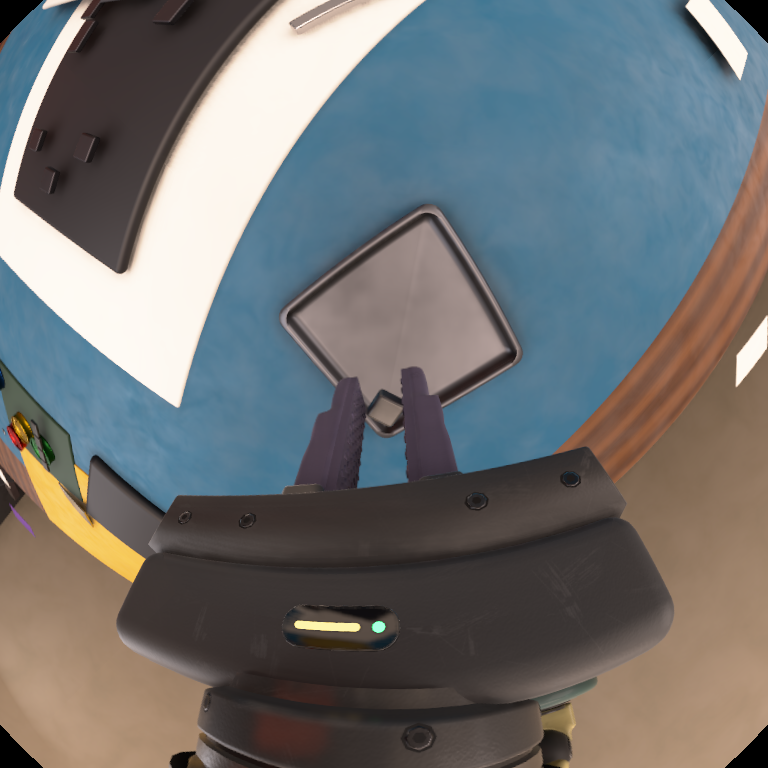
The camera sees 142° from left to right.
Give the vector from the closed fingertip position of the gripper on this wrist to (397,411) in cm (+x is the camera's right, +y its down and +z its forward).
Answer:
(0.7, 1.0, -0.3)

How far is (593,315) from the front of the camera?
203 mm

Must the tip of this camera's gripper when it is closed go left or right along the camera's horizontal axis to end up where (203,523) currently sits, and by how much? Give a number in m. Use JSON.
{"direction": "left", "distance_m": 0.044}

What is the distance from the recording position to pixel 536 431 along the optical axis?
10.09 inches

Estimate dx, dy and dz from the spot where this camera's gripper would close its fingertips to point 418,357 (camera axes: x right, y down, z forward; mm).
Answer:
(26, -22, 71)

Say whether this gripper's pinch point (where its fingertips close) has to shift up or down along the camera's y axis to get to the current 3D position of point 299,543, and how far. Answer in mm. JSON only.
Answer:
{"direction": "down", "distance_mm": 29}

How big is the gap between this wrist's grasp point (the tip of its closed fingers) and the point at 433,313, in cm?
8.3

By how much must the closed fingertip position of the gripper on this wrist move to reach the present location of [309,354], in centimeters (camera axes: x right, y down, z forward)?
(-5.1, -2.3, 5.8)

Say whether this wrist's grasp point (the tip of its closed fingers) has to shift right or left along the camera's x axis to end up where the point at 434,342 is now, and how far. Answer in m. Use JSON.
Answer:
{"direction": "right", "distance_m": 0.037}

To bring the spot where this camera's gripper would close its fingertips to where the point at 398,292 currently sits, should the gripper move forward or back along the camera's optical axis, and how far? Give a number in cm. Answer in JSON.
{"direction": "forward", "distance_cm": 4.9}

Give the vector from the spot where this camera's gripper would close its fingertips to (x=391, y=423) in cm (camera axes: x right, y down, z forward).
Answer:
(0.4, 1.7, 0.0)

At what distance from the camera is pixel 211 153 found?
14.9 cm

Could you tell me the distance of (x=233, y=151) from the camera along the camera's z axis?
0.493 feet

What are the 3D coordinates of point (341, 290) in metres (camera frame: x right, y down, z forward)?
(-0.029, -0.063, 0.201)

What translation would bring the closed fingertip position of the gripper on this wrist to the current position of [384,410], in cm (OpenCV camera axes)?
(0.1, 1.0, -0.4)

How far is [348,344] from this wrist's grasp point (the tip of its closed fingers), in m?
0.08

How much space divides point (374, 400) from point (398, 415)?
0.01 metres

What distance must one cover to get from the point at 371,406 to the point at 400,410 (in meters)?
0.01

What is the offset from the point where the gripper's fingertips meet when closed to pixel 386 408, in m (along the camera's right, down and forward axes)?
(0.002, 0.009, -0.004)

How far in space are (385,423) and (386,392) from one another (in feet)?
0.05
